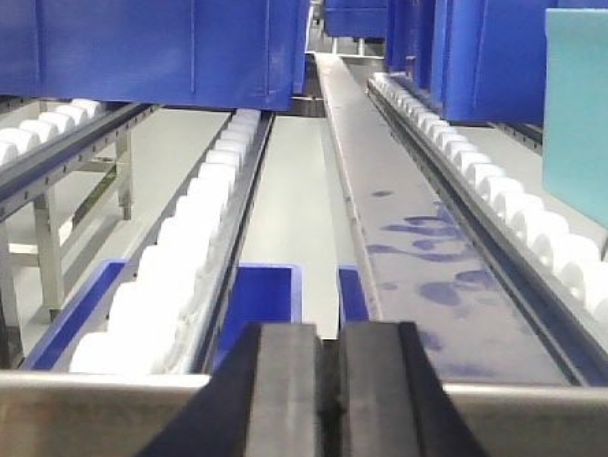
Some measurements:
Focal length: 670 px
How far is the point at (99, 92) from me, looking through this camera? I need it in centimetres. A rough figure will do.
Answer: 64
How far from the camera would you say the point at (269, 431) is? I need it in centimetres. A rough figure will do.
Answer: 9
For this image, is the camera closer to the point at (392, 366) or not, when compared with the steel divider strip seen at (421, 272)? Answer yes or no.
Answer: Yes
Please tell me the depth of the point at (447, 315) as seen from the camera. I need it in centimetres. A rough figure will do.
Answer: 22
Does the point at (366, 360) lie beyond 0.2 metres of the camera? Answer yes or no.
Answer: No
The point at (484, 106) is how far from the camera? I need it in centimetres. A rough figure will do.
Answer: 64
